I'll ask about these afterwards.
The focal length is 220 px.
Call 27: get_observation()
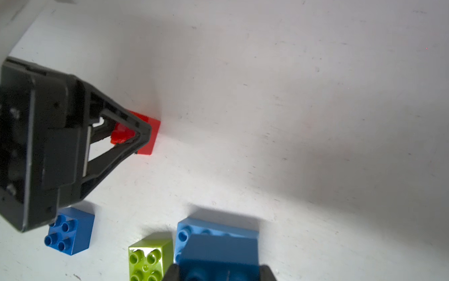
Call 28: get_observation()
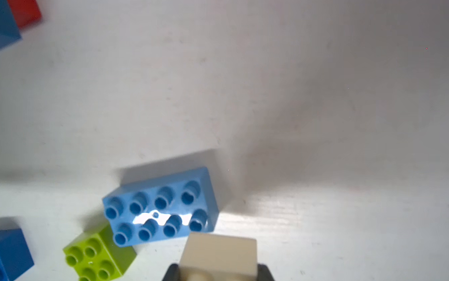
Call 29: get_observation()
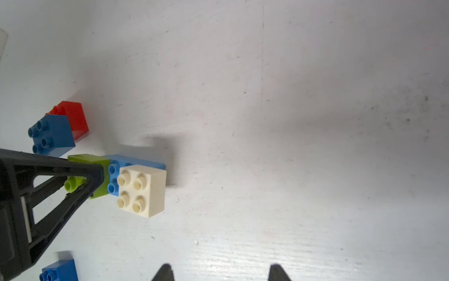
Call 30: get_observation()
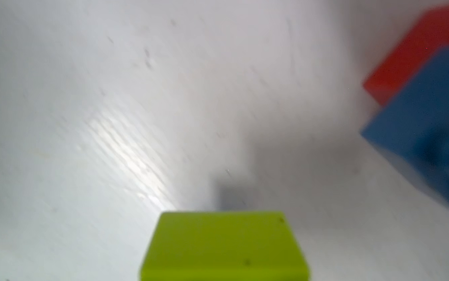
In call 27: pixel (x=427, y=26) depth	172 millimeters
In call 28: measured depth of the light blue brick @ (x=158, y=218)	129 millimeters
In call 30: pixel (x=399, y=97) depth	74 millimeters
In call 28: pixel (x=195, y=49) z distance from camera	125 millimeters
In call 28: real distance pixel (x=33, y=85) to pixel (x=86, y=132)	42 millimeters
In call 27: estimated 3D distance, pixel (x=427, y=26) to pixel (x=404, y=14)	17 millimeters
